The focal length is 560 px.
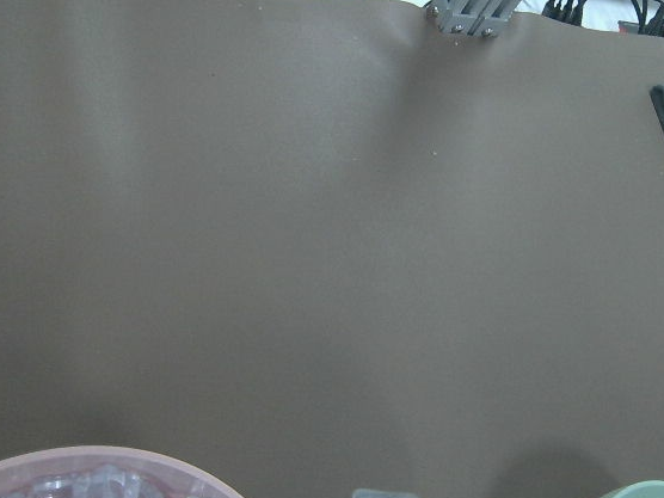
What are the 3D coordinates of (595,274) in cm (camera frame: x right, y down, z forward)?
(22.5, 2.1, 46.7)

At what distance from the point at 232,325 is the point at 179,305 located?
3.5 cm

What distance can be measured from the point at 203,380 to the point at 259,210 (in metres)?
0.124

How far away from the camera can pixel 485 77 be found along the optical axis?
1.689ft

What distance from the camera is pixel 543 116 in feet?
1.703

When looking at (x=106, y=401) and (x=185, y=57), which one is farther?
(x=185, y=57)

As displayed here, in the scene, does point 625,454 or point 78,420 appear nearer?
point 78,420

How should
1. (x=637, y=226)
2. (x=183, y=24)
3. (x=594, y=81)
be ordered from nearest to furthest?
(x=183, y=24) → (x=637, y=226) → (x=594, y=81)

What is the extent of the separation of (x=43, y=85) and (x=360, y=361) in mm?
285

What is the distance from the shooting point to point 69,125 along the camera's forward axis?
0.380 meters

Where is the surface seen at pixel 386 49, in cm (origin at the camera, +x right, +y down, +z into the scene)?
(4.8, -17.5, 49.1)

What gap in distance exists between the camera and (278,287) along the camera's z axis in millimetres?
380

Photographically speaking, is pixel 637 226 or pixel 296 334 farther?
pixel 637 226

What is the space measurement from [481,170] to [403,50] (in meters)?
0.129

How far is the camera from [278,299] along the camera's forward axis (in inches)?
14.84

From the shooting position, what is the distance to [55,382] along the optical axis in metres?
0.320

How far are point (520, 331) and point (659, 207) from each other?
0.726 ft

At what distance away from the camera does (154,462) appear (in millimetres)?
235

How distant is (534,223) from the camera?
1.535 feet

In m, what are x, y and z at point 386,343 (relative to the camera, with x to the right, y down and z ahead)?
(0.038, 0.066, 0.388)

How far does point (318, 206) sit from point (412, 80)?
158 mm

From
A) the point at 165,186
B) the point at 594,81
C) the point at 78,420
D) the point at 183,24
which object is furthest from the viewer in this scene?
the point at 594,81

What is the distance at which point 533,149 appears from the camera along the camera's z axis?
499 mm
